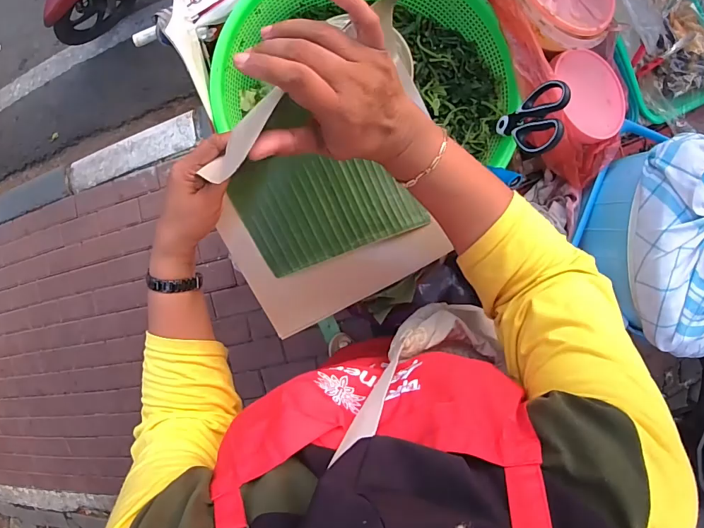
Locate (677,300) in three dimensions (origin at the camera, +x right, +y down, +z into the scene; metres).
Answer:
(0.369, 0.049, 0.386)

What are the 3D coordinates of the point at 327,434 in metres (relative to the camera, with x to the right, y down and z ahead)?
(-0.015, 0.124, 0.299)

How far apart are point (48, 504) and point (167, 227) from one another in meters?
2.095

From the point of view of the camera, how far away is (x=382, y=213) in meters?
0.472

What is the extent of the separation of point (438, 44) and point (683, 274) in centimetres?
43.0

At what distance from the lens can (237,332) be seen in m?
1.457

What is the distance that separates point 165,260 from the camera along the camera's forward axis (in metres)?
0.396

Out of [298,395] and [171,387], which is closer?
[298,395]

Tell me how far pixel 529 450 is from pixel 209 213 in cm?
33.5

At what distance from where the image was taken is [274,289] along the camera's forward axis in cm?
47.9

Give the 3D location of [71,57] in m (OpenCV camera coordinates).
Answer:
(-1.252, -0.926, 1.489)

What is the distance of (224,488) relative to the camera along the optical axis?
256 mm

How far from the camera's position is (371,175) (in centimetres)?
46.6

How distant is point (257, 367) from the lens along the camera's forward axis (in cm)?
151.9

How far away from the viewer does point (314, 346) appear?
142.4cm

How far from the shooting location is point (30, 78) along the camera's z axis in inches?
60.18

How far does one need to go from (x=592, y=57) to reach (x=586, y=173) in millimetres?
160

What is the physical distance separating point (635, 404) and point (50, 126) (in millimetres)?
2208

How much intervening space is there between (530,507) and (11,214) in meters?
2.066
